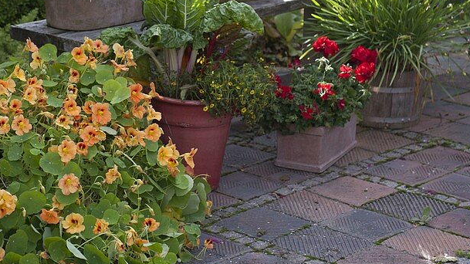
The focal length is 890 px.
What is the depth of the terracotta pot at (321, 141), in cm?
415.6
